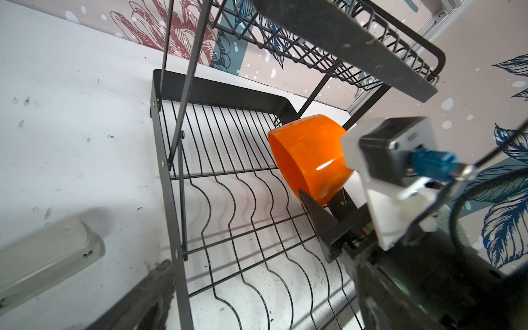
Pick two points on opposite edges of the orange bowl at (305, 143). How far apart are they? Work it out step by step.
Actual span ≈ 9.8 cm
Edge pixels: (300, 119), (331, 198)
Span in pixels = √((331 - 300)² + (198 - 119)²) = 85 px
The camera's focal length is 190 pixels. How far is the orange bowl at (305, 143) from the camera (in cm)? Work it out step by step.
Depth = focal length · actual span / span in pixels = 190 · 9.8 / 85 = 21.9 cm
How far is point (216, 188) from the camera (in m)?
0.285
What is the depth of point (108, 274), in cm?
18.1
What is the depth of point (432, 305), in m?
0.129
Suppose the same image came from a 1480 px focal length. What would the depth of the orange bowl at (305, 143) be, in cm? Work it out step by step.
Depth = focal length · actual span / span in pixels = 1480 · 9.8 / 85 = 170.6 cm
